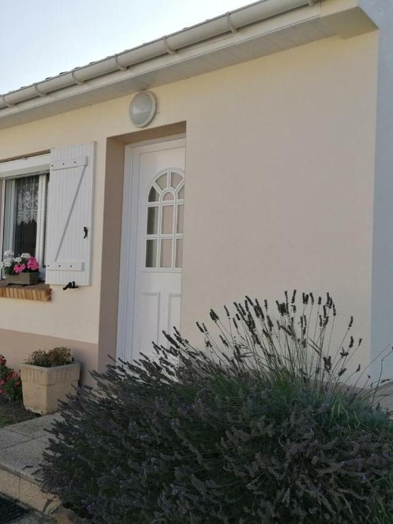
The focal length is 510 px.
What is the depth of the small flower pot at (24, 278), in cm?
574.4
